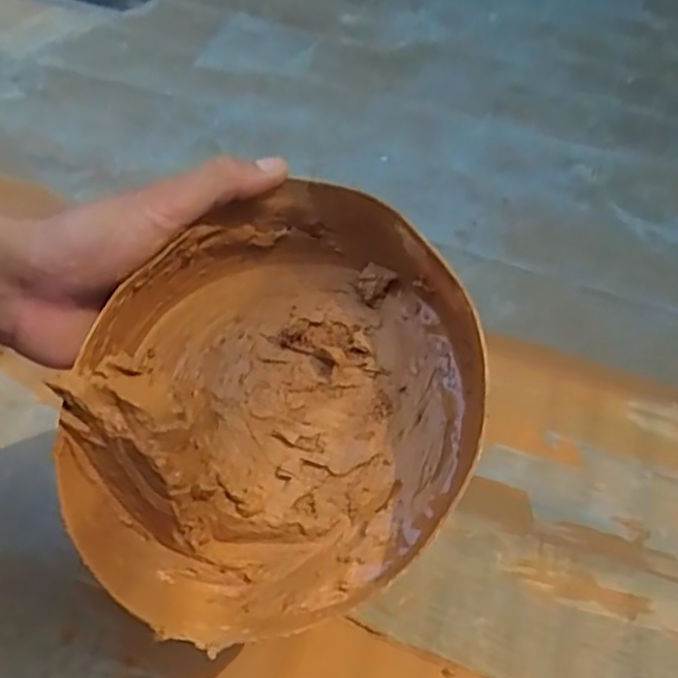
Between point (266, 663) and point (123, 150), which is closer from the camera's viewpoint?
point (266, 663)

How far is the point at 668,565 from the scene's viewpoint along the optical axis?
0.471 m

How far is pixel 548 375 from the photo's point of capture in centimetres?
59.5

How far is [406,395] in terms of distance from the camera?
0.318 m

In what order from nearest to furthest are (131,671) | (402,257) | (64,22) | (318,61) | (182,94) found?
(402,257), (131,671), (182,94), (318,61), (64,22)

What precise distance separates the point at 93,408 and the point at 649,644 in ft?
1.199

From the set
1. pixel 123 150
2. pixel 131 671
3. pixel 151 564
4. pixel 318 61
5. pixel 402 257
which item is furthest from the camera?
pixel 318 61

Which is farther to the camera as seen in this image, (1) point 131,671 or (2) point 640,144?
(2) point 640,144

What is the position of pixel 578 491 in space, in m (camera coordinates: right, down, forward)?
(0.174, 0.111, 0.507)

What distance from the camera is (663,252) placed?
0.757 meters

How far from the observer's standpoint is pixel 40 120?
83.3cm

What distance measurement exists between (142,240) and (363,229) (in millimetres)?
101

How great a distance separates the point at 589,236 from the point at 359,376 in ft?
1.670

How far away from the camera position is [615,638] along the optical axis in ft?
1.420

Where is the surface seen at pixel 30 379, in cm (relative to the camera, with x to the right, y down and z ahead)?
(-23.9, 3.2, 55.1)

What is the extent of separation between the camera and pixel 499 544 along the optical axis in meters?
0.475

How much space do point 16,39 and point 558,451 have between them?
1.330 meters

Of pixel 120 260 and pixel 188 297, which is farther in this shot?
pixel 188 297

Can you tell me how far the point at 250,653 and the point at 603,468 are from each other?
11.49 inches

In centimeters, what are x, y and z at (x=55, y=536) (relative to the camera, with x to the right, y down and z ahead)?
(-17.9, 12.5, 44.8)

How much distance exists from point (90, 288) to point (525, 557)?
1.093 ft

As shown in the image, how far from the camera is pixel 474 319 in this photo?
276 mm

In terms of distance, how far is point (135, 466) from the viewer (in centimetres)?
28.5
